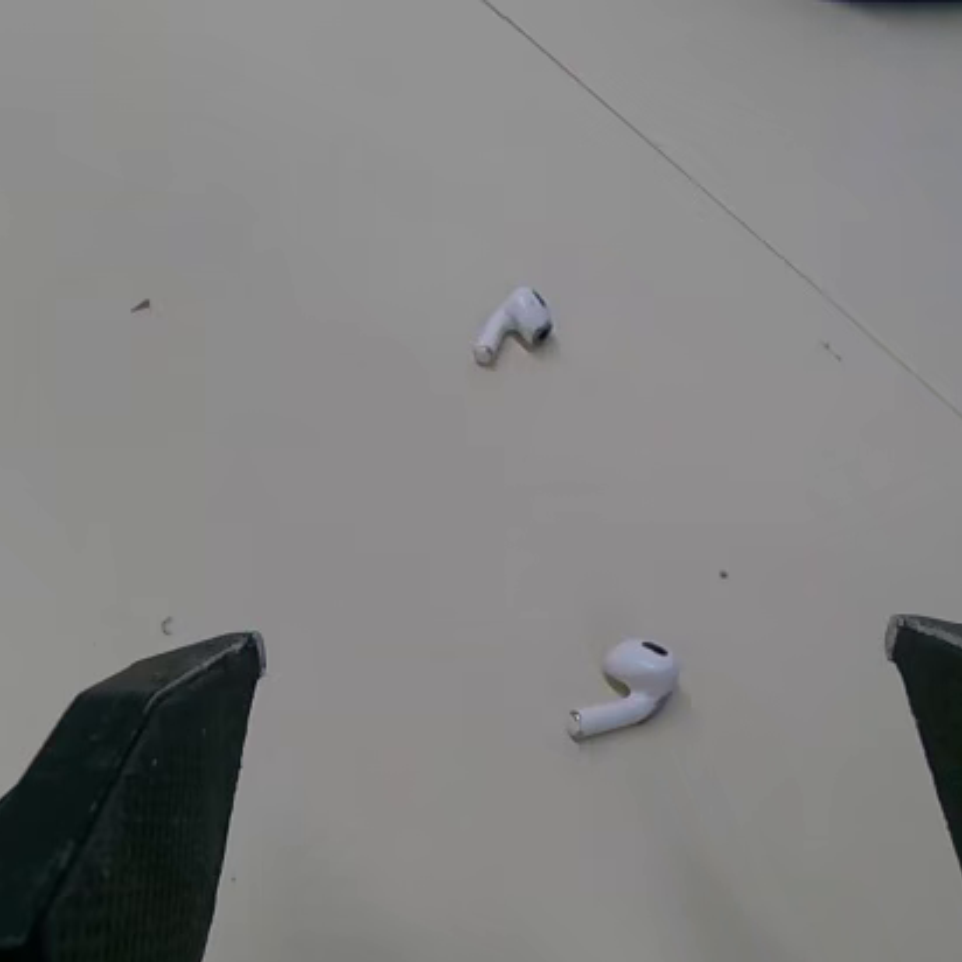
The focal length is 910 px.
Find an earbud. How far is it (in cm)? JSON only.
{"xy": [636, 664], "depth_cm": 21.1}
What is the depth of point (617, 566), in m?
0.241
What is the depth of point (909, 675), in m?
0.100
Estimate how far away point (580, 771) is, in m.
0.204
